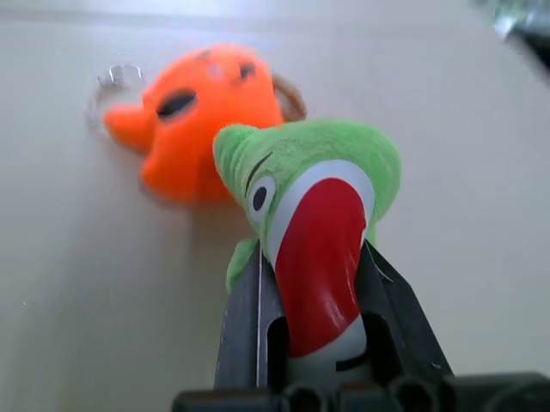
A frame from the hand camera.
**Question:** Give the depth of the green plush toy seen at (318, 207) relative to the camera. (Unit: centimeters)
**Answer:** Roughly 6.6 centimeters from the viewpoint.

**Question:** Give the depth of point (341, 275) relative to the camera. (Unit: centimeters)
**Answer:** Roughly 6.4 centimeters from the viewpoint.

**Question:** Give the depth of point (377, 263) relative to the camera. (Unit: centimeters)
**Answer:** Roughly 7.3 centimeters from the viewpoint.

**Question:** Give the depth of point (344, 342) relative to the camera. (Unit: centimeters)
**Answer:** Roughly 6.1 centimeters from the viewpoint.

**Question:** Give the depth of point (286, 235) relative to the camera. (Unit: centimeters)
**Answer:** Roughly 6.8 centimeters from the viewpoint.

